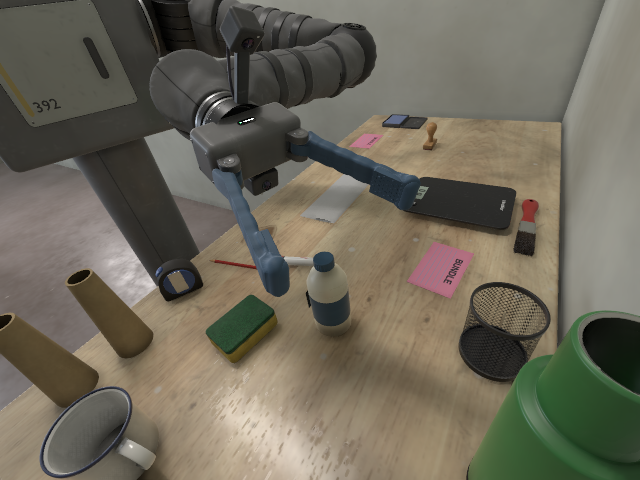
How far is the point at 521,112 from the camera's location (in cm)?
107.9

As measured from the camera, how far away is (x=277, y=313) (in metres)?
0.52

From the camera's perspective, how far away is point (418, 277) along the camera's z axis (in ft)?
1.77

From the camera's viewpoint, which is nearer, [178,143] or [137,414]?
[137,414]

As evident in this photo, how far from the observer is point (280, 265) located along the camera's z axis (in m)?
0.19

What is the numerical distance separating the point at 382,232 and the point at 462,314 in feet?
0.80

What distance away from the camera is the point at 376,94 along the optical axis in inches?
51.36

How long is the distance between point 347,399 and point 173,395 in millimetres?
244

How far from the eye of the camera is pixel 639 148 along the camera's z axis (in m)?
0.34

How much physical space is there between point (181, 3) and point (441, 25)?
0.89 meters

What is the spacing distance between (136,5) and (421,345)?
2.449 ft

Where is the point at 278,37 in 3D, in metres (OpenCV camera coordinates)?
(-0.074, -0.363, 0.544)

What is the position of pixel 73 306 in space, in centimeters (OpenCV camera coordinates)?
(-144.0, 38.8, 177.1)

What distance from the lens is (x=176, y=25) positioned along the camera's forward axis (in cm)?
59.1

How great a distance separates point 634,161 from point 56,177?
4.73 meters

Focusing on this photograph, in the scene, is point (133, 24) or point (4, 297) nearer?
point (133, 24)

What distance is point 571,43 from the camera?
36.08 inches

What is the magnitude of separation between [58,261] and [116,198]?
6.719ft

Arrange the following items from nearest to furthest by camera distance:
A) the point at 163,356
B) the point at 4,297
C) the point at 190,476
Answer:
1. the point at 190,476
2. the point at 163,356
3. the point at 4,297

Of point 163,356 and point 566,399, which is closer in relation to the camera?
point 566,399

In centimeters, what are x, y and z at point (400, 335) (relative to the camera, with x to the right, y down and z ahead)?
(12.1, 14.3, 45.5)

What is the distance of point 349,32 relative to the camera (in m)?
0.51

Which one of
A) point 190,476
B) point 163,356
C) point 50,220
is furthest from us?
point 50,220
